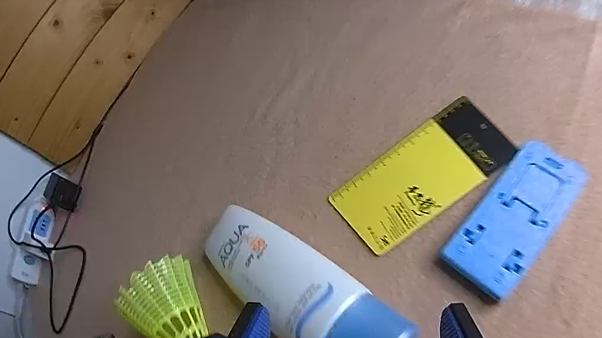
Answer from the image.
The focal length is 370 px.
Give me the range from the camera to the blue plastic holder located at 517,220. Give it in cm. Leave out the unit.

15.6

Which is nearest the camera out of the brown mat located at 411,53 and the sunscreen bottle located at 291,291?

sunscreen bottle

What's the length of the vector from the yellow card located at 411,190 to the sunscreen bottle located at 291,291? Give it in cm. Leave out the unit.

8.1

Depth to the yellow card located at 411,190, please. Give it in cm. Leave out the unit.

19.2

